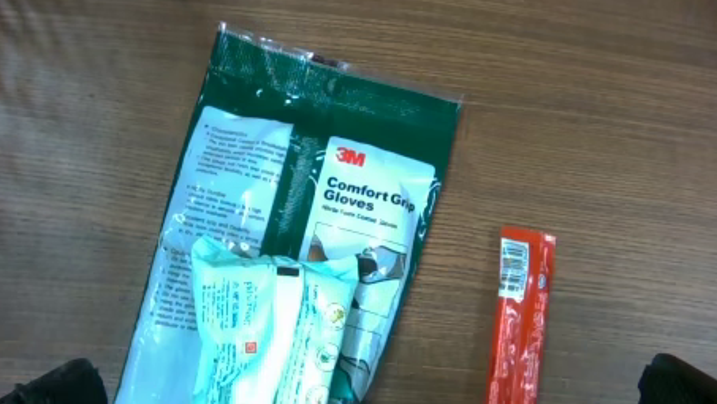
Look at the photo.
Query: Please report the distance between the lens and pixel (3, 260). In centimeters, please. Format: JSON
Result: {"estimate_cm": 26.8}
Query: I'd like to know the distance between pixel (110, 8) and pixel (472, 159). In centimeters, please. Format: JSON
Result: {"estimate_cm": 22.0}
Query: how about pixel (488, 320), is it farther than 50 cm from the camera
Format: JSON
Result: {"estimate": false}
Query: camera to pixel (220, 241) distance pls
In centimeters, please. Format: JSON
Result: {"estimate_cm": 26.4}
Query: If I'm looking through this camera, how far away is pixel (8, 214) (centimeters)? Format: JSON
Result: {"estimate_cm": 27.1}
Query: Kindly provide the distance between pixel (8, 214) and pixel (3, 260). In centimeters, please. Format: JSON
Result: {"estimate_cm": 2.4}
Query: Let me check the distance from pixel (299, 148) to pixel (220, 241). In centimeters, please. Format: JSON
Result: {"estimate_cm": 6.3}
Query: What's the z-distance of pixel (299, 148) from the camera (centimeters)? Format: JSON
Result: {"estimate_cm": 27.4}
